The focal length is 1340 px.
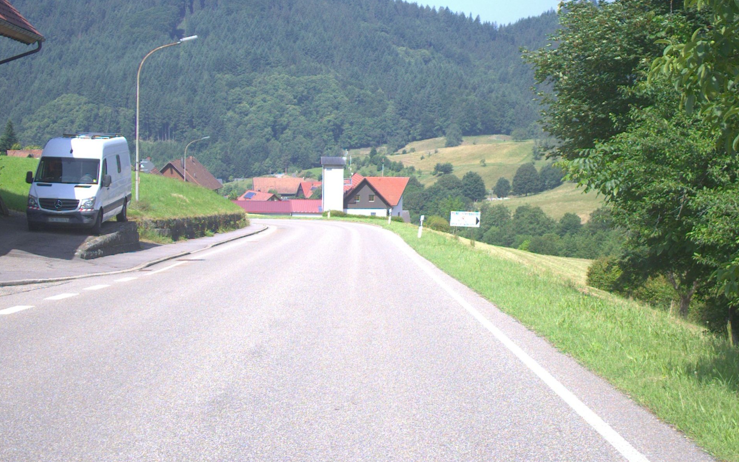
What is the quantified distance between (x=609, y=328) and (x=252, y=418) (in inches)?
270

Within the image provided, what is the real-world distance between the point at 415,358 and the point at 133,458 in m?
5.46

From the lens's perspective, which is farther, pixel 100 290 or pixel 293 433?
pixel 100 290

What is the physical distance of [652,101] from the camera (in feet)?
77.5

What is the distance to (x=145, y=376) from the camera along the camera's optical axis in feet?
37.7

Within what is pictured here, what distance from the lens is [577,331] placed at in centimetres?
1500

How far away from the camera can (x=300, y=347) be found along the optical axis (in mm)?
14000

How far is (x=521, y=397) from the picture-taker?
10574mm

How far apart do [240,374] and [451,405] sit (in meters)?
2.42

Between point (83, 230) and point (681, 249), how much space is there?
783 inches

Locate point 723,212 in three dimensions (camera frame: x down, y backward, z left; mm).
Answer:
(-273, -19631, -5196)

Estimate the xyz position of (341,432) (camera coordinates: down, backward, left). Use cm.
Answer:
(132, -880, 18)

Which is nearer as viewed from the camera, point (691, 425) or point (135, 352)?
point (691, 425)

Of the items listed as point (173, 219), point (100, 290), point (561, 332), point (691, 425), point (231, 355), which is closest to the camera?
point (691, 425)

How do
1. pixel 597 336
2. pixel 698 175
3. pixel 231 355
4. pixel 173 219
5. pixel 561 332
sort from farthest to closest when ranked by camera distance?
pixel 173 219
pixel 698 175
pixel 561 332
pixel 597 336
pixel 231 355

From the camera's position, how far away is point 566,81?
26.5m

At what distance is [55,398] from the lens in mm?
10182

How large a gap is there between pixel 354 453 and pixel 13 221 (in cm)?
3164

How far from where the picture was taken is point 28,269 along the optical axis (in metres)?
26.8

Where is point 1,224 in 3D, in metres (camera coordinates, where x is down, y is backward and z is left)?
(-0.16, -36.86, 10.15)

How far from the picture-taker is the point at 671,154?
2283cm

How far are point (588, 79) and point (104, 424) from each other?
52.7 feet

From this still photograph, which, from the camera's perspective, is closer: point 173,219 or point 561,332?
point 561,332
